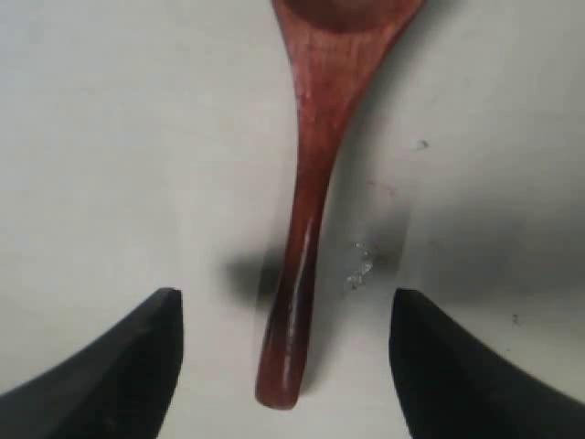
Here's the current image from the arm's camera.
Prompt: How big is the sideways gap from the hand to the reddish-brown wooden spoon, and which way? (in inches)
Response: 0.4 right

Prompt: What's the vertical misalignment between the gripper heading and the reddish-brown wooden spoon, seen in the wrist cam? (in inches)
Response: 2.8 up

